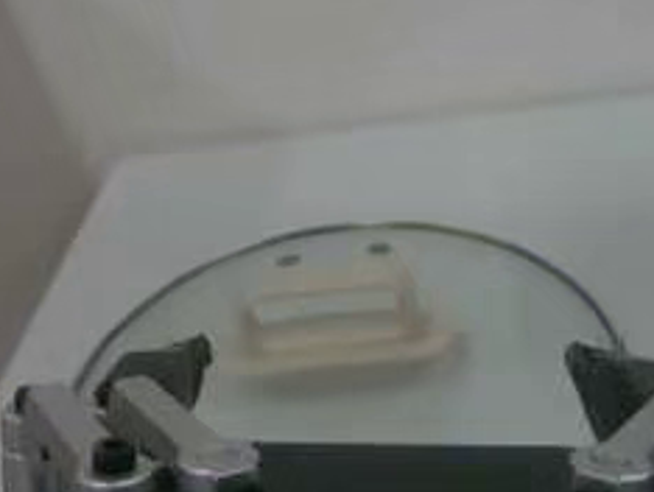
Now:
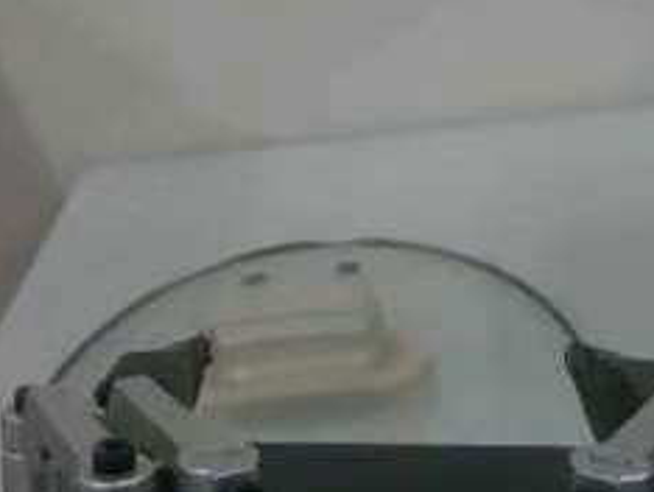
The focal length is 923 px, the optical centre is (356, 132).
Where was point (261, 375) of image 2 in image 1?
[295, 348]
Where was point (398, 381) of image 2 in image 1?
[430, 353]
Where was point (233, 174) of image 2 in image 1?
[263, 160]
